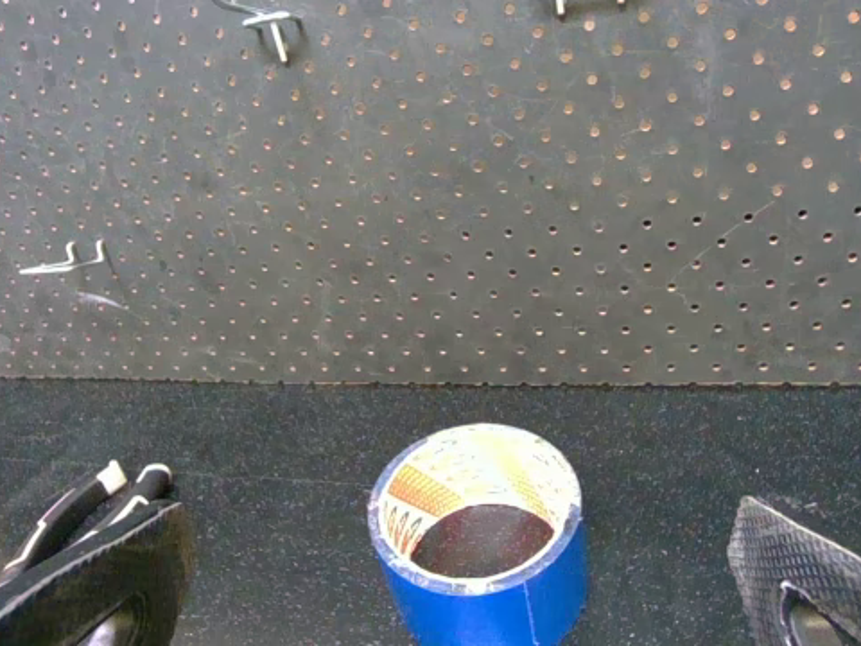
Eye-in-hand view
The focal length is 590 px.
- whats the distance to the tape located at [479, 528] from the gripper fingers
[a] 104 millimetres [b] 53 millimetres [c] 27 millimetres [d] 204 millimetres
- d
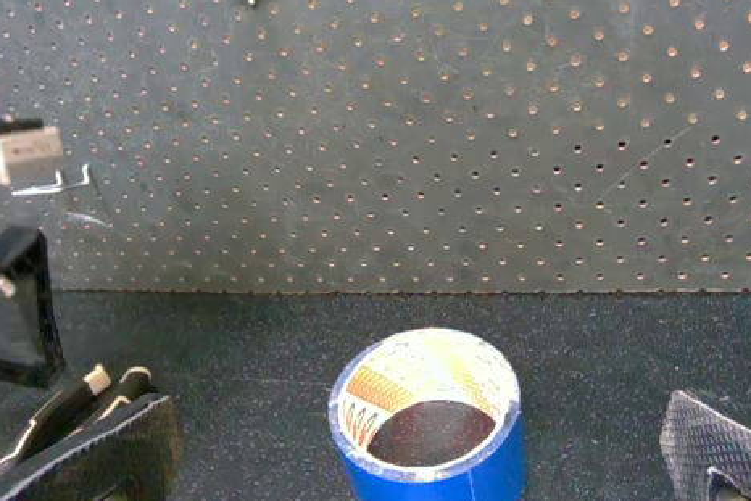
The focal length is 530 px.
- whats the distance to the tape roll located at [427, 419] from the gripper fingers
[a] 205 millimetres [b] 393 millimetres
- a
